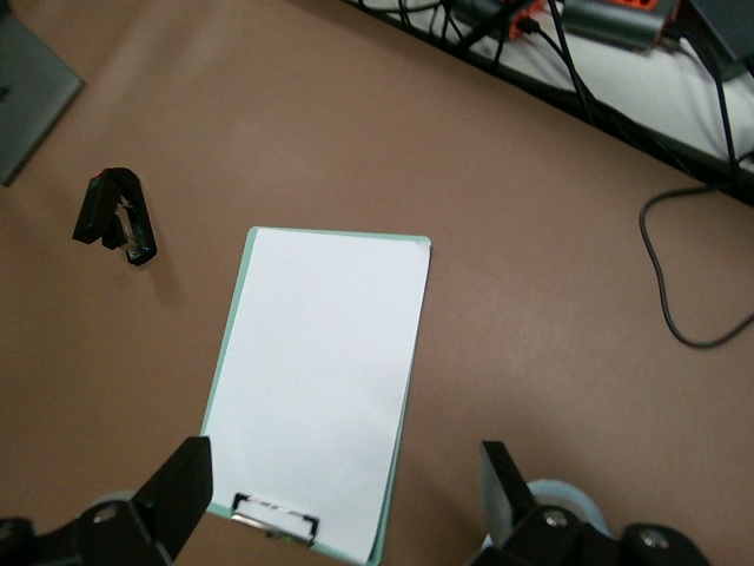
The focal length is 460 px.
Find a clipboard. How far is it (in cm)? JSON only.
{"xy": [302, 425], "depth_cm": 45.1}
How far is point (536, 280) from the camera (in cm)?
40.8
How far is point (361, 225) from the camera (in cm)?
48.5
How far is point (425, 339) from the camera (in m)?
0.431
